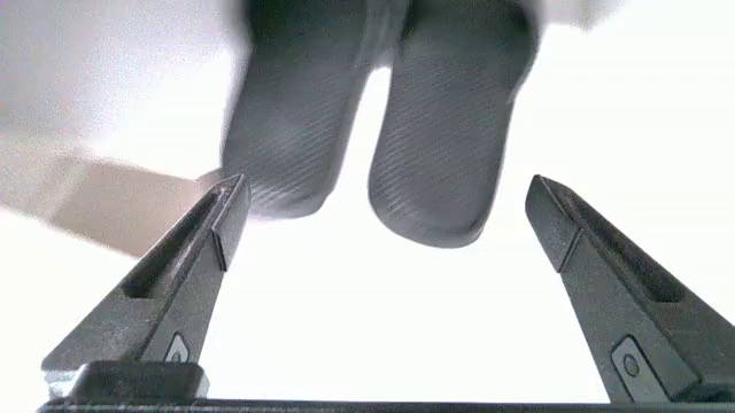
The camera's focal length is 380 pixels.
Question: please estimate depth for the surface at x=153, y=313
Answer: It's 6.9 cm away.

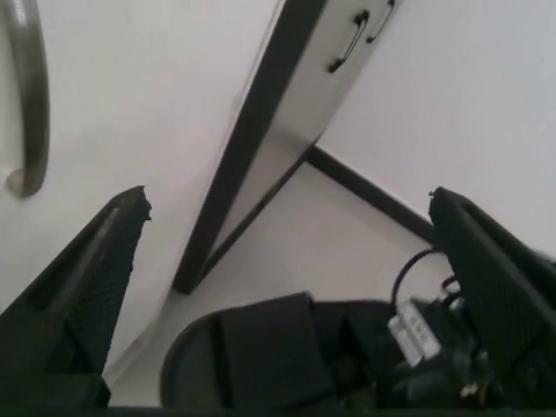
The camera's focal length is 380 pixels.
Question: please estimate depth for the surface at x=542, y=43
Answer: It's 84.4 cm away.

